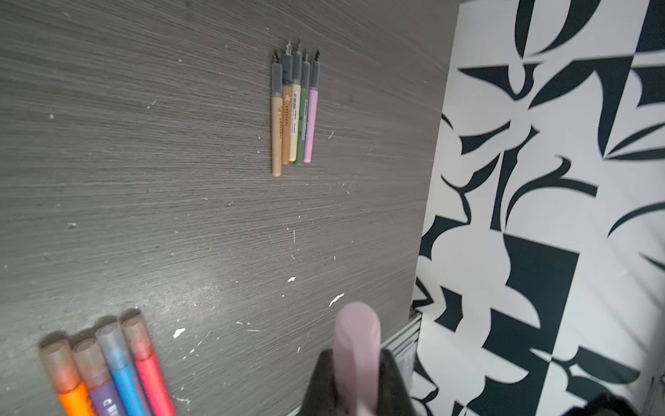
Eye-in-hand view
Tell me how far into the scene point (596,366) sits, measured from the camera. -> 18.9 inches
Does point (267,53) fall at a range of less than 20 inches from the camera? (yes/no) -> yes
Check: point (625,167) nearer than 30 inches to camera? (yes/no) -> yes
